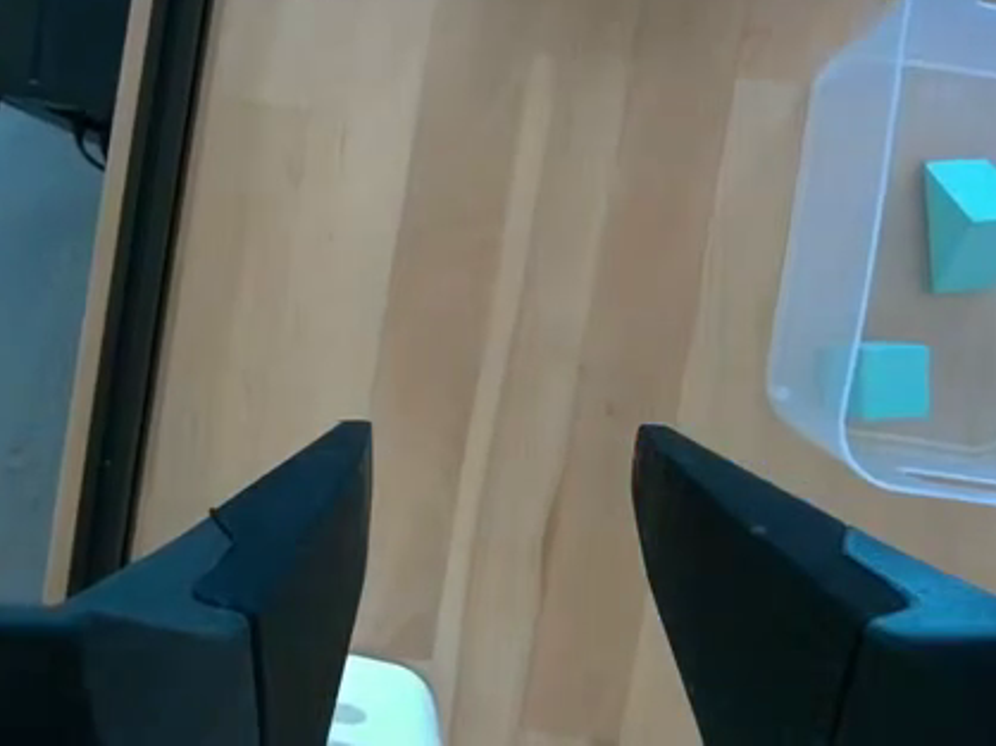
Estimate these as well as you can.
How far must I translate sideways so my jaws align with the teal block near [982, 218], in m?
0.220 metres right.
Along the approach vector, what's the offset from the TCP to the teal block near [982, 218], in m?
About 0.224 metres.
